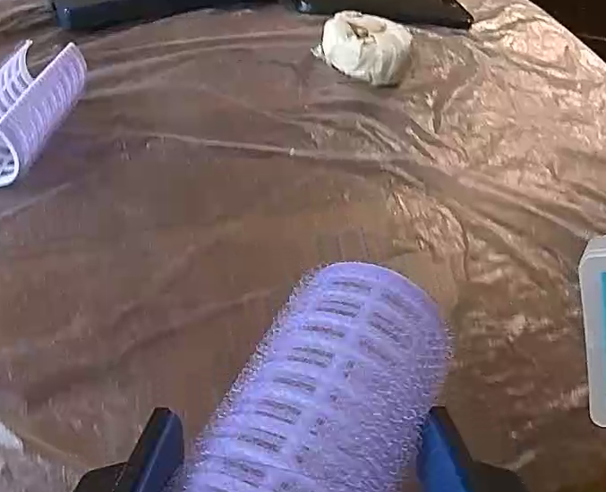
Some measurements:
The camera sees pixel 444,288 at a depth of 0.21 m.
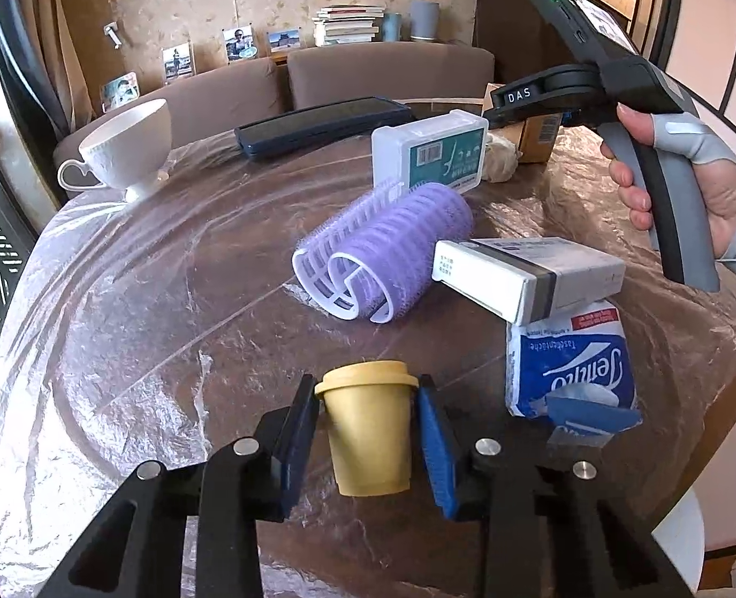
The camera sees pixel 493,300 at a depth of 0.10 m.
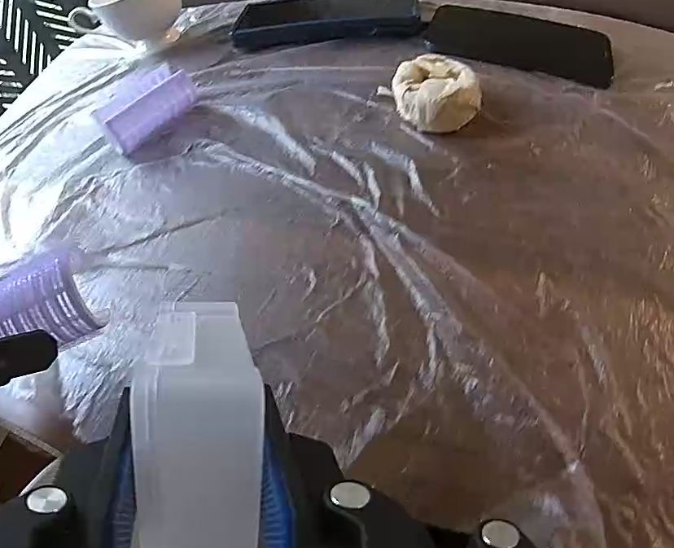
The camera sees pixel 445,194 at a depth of 0.26 m.
